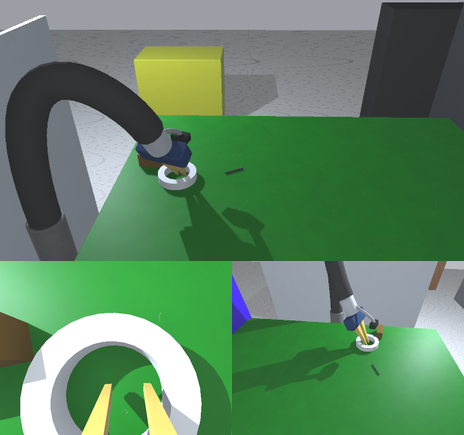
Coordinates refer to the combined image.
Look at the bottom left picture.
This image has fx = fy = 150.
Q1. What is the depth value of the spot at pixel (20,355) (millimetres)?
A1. Around 109 millimetres.

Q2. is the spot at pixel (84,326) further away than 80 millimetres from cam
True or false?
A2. True.

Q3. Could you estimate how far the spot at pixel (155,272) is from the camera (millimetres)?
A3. Roughly 123 millimetres.

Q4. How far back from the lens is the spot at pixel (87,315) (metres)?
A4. Somewhere near 0.124 metres.

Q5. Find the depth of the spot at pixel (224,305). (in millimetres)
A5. The spot at pixel (224,305) sits about 116 millimetres away.

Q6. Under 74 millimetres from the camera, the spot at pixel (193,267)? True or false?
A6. False.

